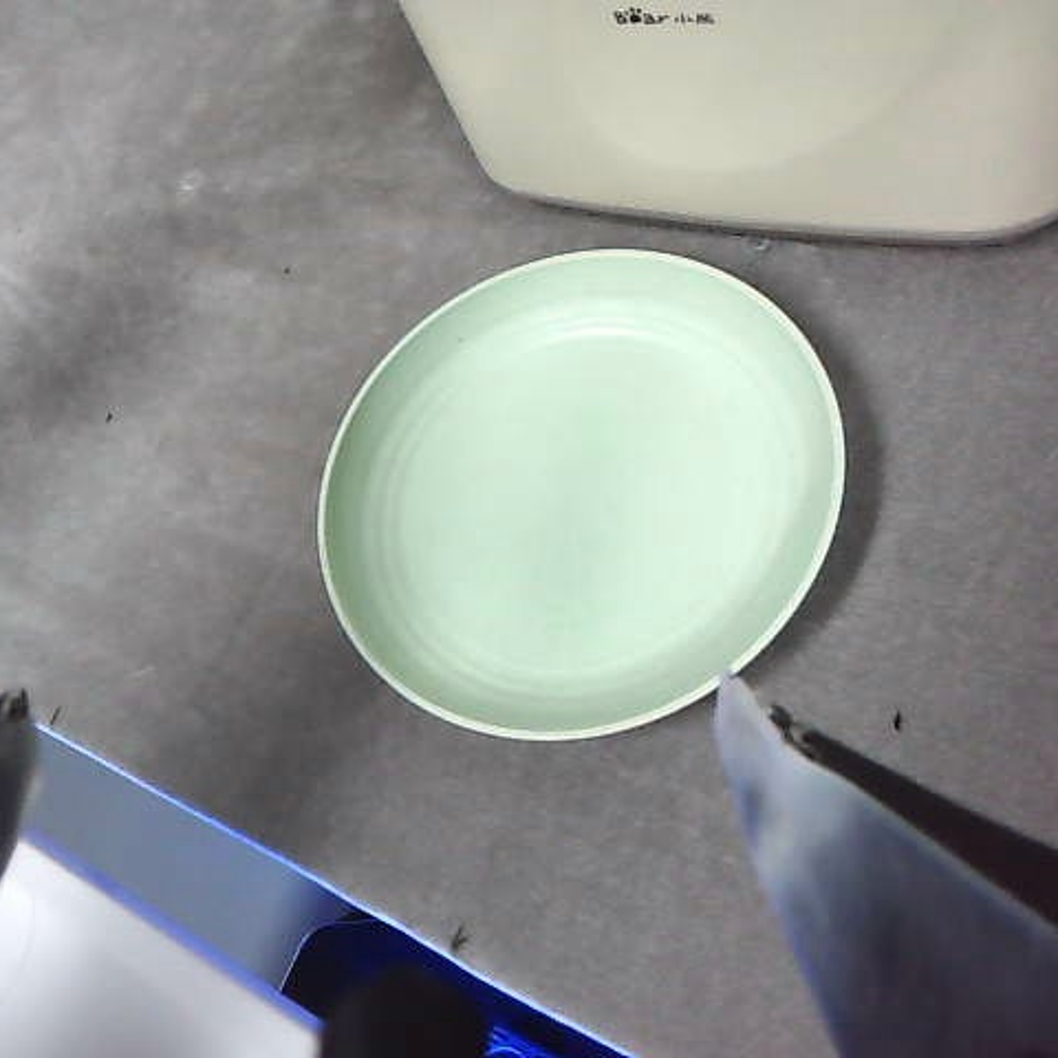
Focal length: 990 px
The breadth of the plate is about 8 inches.
The toaster and the plate differ in depth, and the closer of them is the toaster.
The distance from the toaster at (768, 111) to the plate at (580, 490) is 6 inches.
